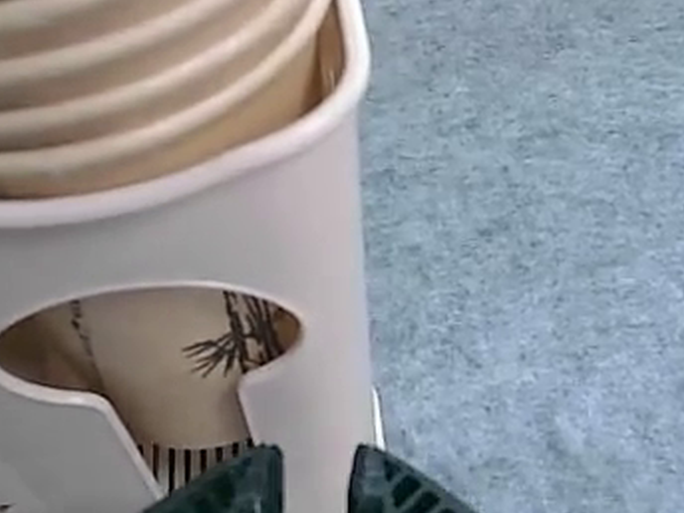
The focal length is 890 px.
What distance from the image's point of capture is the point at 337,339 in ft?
0.501

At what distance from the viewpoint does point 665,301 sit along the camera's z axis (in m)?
0.295

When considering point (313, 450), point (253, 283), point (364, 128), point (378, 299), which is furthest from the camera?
point (364, 128)

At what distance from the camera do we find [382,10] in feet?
1.438

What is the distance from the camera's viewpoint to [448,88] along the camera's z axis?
1.277 ft

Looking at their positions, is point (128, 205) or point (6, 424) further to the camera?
point (6, 424)

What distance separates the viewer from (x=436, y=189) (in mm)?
343

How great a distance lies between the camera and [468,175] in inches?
13.69

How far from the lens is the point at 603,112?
369 millimetres

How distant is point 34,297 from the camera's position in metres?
0.129

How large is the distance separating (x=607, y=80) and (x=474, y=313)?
14.4 cm

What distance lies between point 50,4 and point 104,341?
68 mm

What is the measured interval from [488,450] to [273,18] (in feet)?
0.587

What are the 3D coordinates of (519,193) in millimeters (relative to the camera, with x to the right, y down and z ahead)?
(67, -23, 338)

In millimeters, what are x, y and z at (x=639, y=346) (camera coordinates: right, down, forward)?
(94, 29, 282)

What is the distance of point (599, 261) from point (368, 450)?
0.202m

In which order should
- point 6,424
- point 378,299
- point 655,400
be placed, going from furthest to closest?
point 378,299 > point 655,400 > point 6,424

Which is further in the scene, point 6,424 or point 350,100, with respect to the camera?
point 6,424

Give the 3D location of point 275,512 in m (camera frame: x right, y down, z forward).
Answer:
(-0.009, 0.036, 0.123)

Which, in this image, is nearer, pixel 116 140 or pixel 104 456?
pixel 116 140

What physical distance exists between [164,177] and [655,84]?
31.3 cm

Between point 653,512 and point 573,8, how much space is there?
262mm

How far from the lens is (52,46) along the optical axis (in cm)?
9.9
